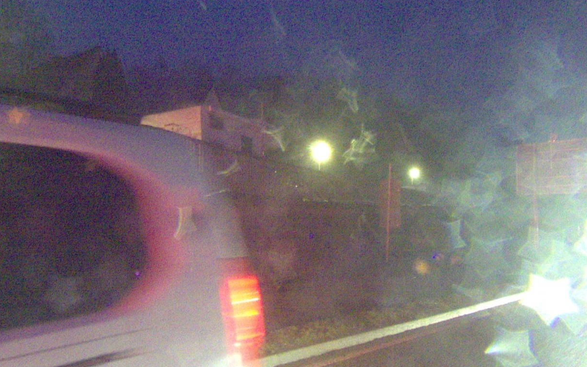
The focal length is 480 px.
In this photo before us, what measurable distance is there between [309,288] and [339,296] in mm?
1001

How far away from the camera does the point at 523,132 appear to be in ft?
102

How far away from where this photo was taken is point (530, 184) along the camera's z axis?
26.6m

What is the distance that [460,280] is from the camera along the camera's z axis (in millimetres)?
11705

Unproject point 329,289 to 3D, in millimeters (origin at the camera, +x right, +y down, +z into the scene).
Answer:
(689, 1984, 9432)

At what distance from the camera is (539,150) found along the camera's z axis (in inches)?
1033

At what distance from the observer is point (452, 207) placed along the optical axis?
45.0 m

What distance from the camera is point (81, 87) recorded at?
54.2 inches

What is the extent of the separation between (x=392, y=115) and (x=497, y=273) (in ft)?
81.8

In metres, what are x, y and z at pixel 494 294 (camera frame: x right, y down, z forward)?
(3.63, 1.98, 9.36)

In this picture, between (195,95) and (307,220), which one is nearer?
(195,95)

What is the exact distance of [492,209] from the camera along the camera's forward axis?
6143 cm

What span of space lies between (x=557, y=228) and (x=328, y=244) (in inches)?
2171

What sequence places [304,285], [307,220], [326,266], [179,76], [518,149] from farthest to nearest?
[518,149] → [326,266] → [307,220] → [304,285] → [179,76]

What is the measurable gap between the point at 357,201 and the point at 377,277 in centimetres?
798

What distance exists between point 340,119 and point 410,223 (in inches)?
1676

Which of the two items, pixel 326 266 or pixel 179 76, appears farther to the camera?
pixel 326 266

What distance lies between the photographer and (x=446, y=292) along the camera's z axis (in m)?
9.63

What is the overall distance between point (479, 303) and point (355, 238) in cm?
942

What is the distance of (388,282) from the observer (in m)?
10.9

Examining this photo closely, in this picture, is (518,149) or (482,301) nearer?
(482,301)

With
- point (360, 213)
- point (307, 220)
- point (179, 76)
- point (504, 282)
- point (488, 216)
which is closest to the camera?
point (179, 76)

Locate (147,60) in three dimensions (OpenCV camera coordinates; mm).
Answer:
(-467, -380, 1504)
